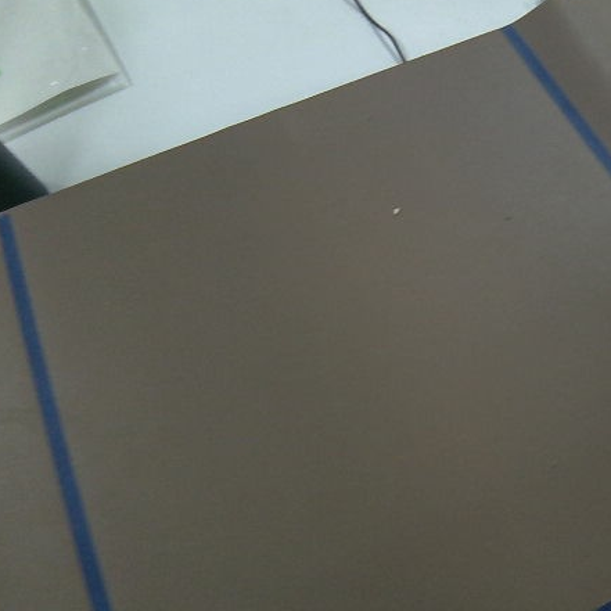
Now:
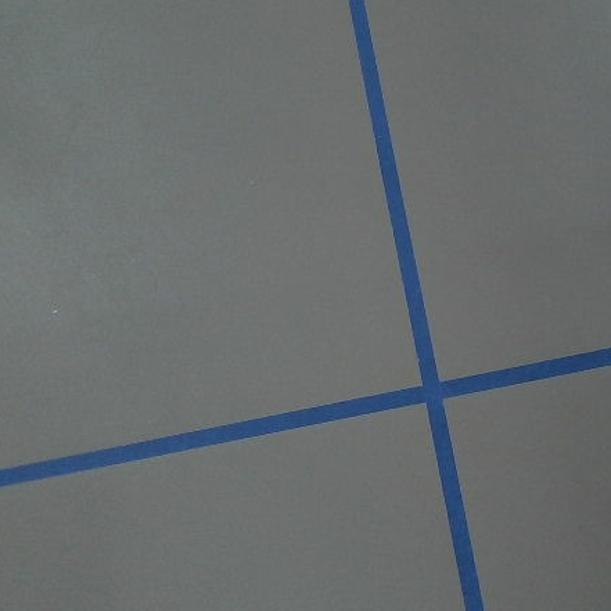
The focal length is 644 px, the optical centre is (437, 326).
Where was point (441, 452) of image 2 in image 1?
out of view
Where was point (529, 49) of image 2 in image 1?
[225, 397]
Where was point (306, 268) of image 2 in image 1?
out of view
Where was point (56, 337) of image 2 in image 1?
out of view
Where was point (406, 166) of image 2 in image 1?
[100, 563]
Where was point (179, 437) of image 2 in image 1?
out of view
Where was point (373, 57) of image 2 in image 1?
[58, 442]
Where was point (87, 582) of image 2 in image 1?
out of view
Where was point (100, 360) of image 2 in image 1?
out of view
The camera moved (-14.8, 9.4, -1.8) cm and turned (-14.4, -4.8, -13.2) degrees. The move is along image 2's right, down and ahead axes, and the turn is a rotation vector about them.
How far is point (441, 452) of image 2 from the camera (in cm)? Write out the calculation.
Match in image 1: out of view, so can't triangulate
Depth ~ 36.7 cm
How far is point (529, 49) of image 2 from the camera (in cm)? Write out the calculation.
Match in image 1: (225, 397)
Lens distortion: small
With the camera's turn undone = (225, 397) rotated by (14.4, 4.8, 13.2) degrees = (289, 192)
Parallax in x = 289 - 529 = -240 px
Pixels from centre = 289 - 437 = -148 px
Depth = (focal length * move right - pixels from centre * move ahead) / parallax = (644 * (-14.8) - (-148) * (-1.8)) / (-240) = (-9531.2 - 266.4) / (-240) = -9797.6 / (-240) = 40.8 cm
